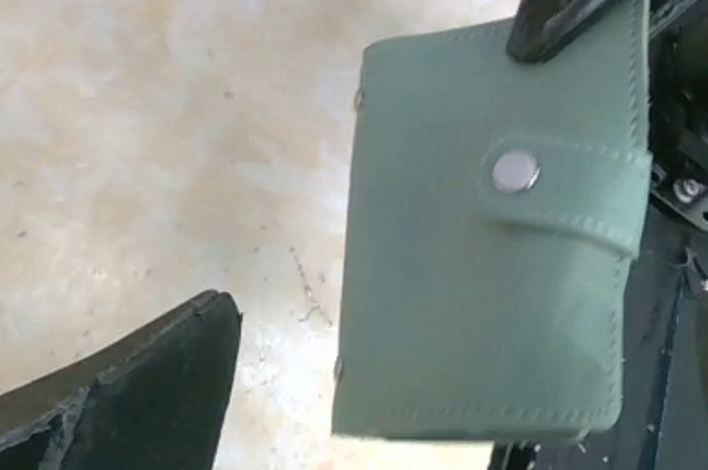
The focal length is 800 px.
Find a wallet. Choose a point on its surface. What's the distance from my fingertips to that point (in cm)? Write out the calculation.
Where the fingertips would meet: at (463, 312), depth ≈ 14.9 cm
Wallet: at (501, 158), depth ≈ 17.3 cm
Ahead = object depth - fingertip depth = 17.3 - 14.9 = 2.4 cm
Right of the fingertips ≈ 0.8 cm
Down from the fingertips ≈ -3.0 cm
Distance = sqrt(ahead^2 + right^2 + down^2) = sqrt(2.4^2 + 0.8^2 + (-3.0)^2) = 3.9 cm
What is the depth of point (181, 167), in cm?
28.0
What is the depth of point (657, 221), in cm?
41.4
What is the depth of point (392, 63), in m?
0.21
